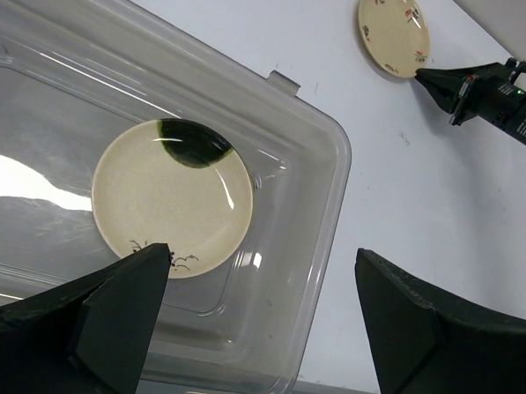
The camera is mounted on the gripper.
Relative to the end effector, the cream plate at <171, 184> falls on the left.
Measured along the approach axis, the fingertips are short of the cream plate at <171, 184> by 14.8cm.
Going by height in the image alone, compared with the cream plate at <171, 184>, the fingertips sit lower.
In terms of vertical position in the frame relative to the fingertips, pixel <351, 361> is further down.
